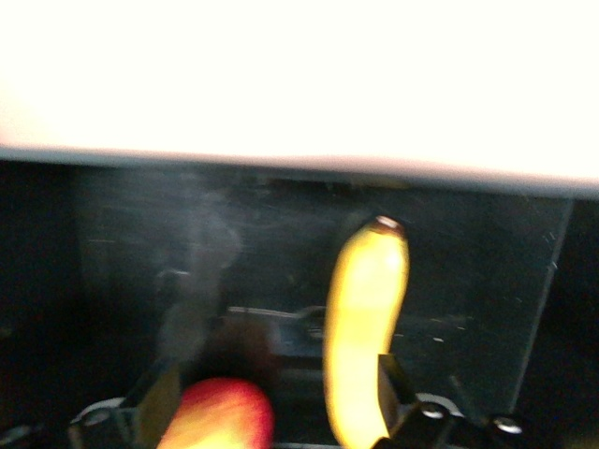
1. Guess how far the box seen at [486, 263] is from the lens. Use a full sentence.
In this image, the depth of the box seen at [486, 263] is roughly 9.2in.
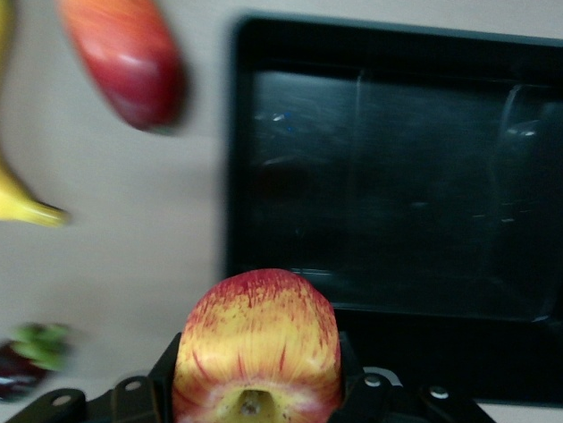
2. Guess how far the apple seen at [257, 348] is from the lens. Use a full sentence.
In this image, the depth of the apple seen at [257, 348] is roughly 4.8in.
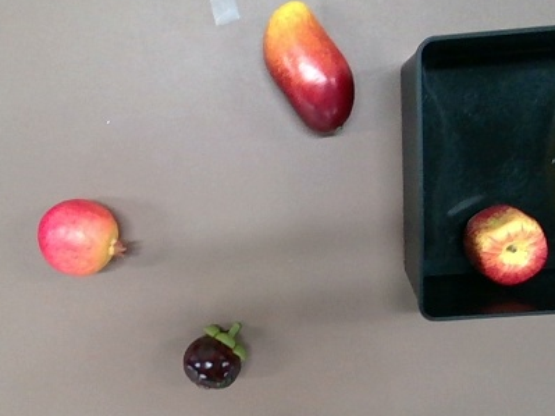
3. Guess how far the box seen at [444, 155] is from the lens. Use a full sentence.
In this image, the depth of the box seen at [444, 155] is roughly 22.1in.
